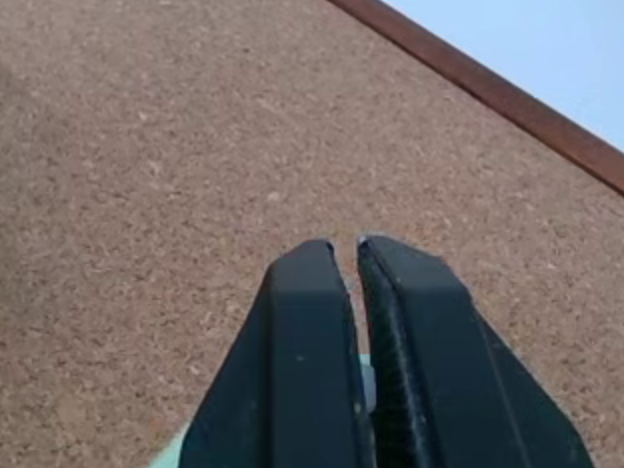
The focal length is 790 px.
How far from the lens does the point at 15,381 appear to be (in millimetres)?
166

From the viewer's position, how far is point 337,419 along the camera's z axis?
0.214 feet

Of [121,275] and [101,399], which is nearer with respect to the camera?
[101,399]

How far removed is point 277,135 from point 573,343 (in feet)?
0.344

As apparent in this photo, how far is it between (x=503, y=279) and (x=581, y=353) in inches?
1.08

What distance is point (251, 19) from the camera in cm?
29.8

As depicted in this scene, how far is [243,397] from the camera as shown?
2.78 inches

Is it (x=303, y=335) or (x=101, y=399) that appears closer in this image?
(x=303, y=335)

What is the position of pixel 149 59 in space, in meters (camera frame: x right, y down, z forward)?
(-0.056, -0.060, 0.266)

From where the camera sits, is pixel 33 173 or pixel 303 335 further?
pixel 33 173

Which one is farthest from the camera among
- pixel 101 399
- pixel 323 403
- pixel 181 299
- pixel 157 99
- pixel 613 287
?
pixel 157 99

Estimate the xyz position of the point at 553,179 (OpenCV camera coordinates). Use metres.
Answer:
(0.075, -0.017, 0.250)

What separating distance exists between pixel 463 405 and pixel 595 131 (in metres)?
0.251

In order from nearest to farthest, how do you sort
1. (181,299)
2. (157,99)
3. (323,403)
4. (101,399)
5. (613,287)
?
(323,403) < (101,399) < (181,299) < (613,287) < (157,99)

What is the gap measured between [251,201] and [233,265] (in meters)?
0.026

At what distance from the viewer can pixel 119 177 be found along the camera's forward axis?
8.62 inches

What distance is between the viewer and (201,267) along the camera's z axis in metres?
0.198

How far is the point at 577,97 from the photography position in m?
0.313

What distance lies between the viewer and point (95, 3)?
11.43 inches

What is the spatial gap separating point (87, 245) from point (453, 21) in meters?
0.213

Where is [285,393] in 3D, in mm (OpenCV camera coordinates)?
(-2, 13, 67)

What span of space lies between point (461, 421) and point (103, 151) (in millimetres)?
180

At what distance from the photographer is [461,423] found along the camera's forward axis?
6.7 centimetres
